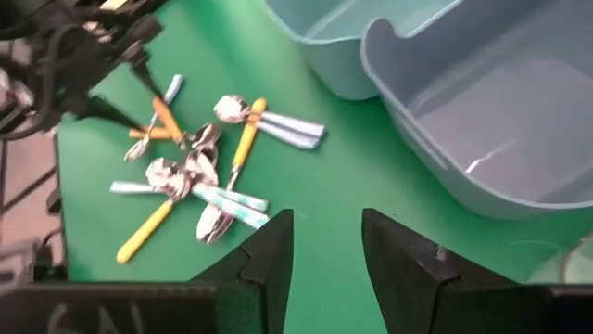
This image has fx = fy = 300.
**Question:** Hey, the gripper's getting a bit close to the orange handle at (161, 108) — which way should it scoot sideways to back off?
**Answer:** Right

**Question:** The orange handle at (161, 108) doesn't move. Which way, right or left, does the teal-and-white handle at (311, 129) need to travel in the image to reach it?
**Answer:** Left

**Question:** I need the orange handle at (161, 108) at the teal bin at (324, 24). Do I move it left or right in the picture?
**Answer:** Right

**Question:** vertically in the picture, does the orange handle at (161, 108) go down or up to reach the teal bin at (324, 24)?
**Answer:** Up

**Question:** Ignoring left and right, is the teal bin at (324, 24) up or down from the teal-and-white handle at (311, 129) in the picture?
**Answer:** Up

